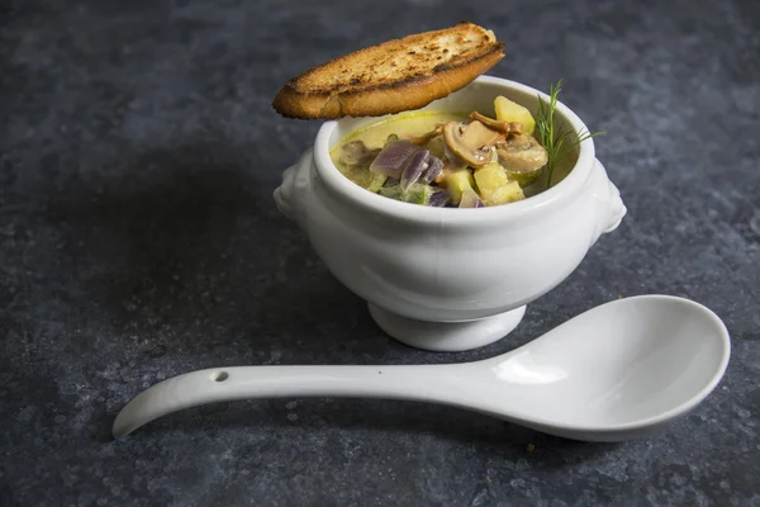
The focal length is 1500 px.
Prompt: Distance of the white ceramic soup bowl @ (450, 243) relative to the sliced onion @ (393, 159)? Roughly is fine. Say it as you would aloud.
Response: Fifty millimetres

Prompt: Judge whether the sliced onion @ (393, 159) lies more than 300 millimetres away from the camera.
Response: Yes

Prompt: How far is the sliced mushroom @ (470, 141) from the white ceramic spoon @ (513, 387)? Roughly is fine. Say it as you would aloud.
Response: One hundred one millimetres

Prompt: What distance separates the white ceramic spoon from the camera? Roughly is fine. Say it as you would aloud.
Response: Five hundred ninety-three millimetres

